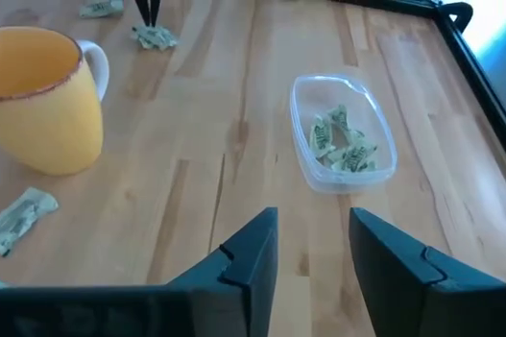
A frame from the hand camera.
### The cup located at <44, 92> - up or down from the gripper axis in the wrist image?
up

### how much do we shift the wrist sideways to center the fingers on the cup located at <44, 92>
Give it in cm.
left by 17.5

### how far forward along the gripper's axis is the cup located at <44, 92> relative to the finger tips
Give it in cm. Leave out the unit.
11.6

